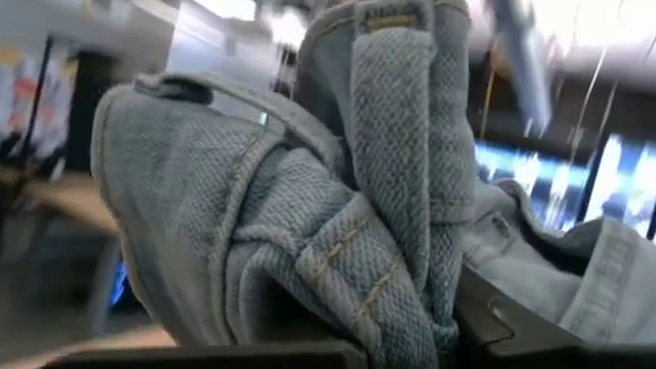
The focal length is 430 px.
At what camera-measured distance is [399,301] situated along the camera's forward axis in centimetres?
6.6

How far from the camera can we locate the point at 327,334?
0.198ft

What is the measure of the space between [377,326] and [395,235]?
0.67 inches

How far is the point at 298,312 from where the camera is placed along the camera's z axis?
7.8 centimetres

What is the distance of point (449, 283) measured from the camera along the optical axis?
0.237 feet

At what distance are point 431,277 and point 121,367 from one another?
0.171 feet

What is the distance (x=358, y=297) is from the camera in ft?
0.218

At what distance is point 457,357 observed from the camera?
2.54 inches

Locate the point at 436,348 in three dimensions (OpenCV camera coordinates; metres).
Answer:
(0.018, 0.027, 0.069)

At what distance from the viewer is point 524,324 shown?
0.199ft

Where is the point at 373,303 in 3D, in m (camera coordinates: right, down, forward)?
(0.007, 0.018, 0.065)

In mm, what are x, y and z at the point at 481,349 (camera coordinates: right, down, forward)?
(21, 22, 56)

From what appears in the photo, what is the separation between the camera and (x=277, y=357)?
3.5 cm

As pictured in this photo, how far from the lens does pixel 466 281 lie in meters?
0.077
